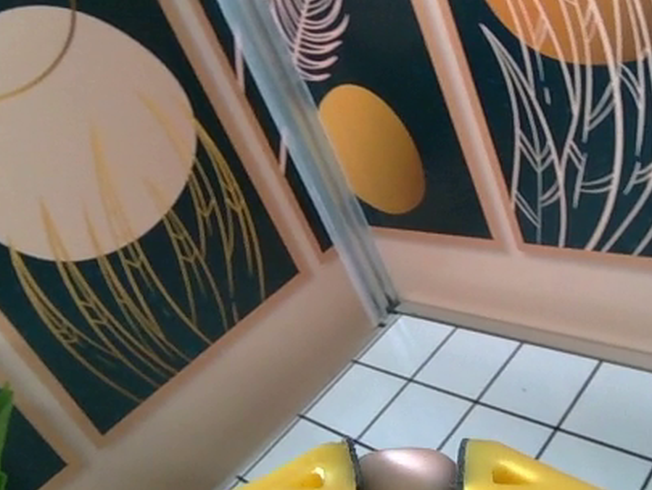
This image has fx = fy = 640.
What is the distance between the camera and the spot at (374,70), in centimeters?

69.7 centimeters.

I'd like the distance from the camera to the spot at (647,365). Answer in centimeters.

61.0 centimeters.

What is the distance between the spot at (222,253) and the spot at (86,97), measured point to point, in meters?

0.231 meters.

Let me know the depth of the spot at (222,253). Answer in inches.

31.2 inches.

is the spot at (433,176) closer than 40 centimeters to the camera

No.

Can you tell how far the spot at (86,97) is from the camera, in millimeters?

681 millimeters.

